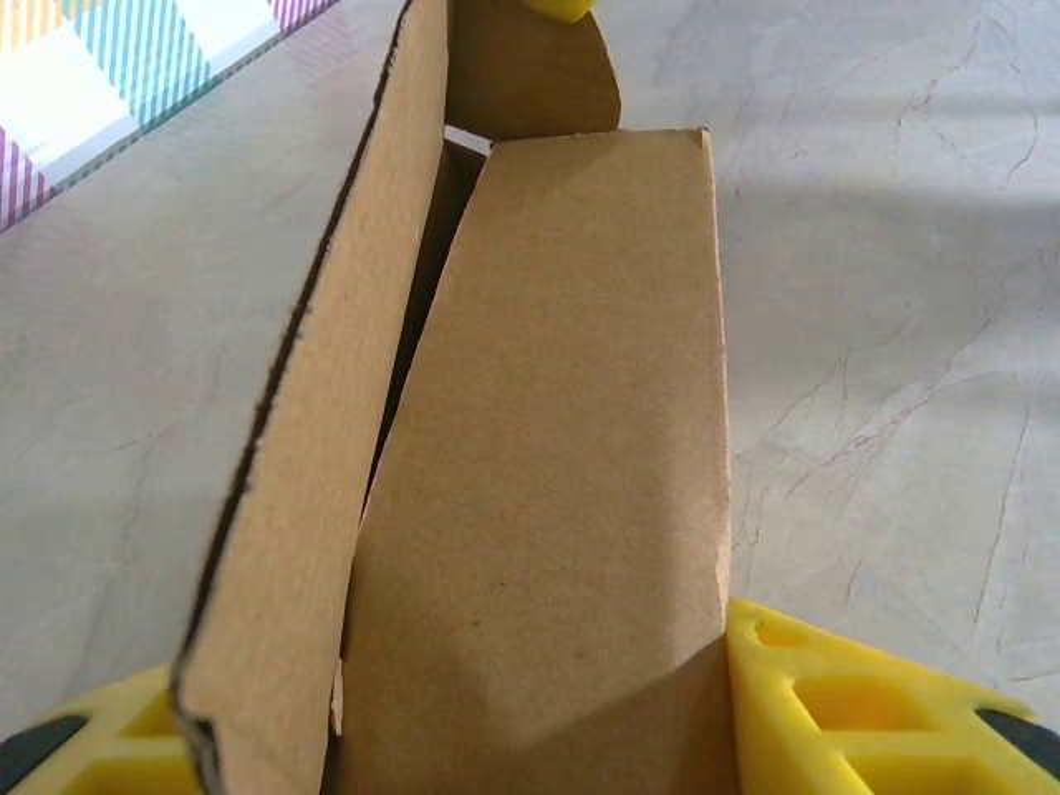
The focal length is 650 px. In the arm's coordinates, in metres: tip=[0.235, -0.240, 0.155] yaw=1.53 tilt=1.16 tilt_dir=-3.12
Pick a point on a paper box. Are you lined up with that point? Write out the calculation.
Paper box: pixel (547, 497)
Where the gripper would land if lowered vertically: (526, 645)
Gap right in the image ≈ 0.007 m
Gap up in the image ≈ 0.012 m
Image right, in the arm's axes = (cos(yaw), sin(yaw)) = (cos(1.53), sin(1.53)) = (0.041, 0.999)
Image up, in the arm's axes = (-sin(yaw), cos(yaw)) = (-0.999, 0.041)
Move = gap right × image right + gap up × image up = 0.007 × (0.041, 0.999) + 0.012 × (-0.999, 0.041) = (-0.012, 0.007) m
Target = tip + move = (0.235, -0.240) + (-0.012, 0.007) = (0.223, -0.233) m
Length of the move = √((-0.012)² + 0.007²) = 0.014 m
Lined up (within 0.02 m)? 0.014 < 0.02, so yes
